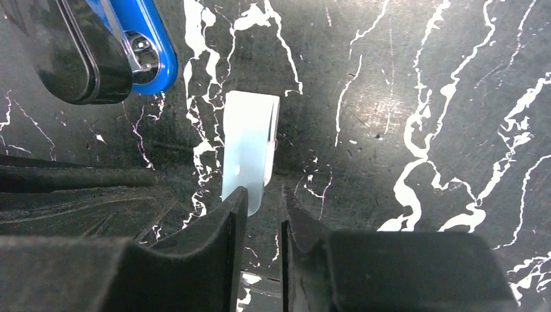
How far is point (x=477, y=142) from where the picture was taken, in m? 0.162 meters
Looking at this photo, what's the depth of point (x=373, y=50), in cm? 14.7 centimeters
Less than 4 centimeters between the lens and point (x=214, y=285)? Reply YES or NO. NO
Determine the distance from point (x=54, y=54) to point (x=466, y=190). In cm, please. 22.5 centimeters
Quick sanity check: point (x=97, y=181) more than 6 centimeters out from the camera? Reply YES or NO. YES
